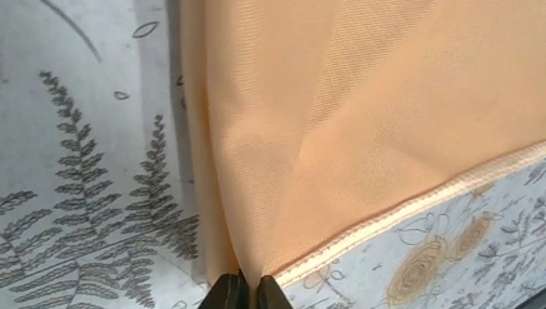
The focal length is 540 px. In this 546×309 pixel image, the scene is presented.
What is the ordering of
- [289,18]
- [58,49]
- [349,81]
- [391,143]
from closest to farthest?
[58,49], [289,18], [349,81], [391,143]

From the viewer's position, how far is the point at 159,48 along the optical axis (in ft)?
0.386

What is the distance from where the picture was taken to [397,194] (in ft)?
0.668

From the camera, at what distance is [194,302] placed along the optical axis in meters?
0.165

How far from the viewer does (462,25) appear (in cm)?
17.8

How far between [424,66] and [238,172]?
74 mm

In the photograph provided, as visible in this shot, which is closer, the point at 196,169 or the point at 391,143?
the point at 196,169

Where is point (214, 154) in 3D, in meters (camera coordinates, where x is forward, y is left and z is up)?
(0.136, 0.015, 0.000)

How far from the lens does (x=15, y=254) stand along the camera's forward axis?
0.118 metres

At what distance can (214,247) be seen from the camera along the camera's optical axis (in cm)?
15.7

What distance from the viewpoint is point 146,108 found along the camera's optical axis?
0.122m

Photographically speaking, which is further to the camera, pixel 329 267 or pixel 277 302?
pixel 329 267

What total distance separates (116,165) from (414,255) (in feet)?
0.544

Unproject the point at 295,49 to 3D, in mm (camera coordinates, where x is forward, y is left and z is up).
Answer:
(138, -5, 26)

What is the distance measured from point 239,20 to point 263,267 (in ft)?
0.248

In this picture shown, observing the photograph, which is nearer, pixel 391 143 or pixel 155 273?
pixel 155 273

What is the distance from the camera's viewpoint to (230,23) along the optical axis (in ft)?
0.397

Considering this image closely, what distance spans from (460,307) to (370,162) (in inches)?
7.38

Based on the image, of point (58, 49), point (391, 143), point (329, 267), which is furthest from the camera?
point (329, 267)

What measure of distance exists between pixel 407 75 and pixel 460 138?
5.3 cm

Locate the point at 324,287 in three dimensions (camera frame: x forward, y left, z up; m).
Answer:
(0.210, -0.020, -0.053)

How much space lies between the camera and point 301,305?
0.207m

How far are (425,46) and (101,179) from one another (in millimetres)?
105
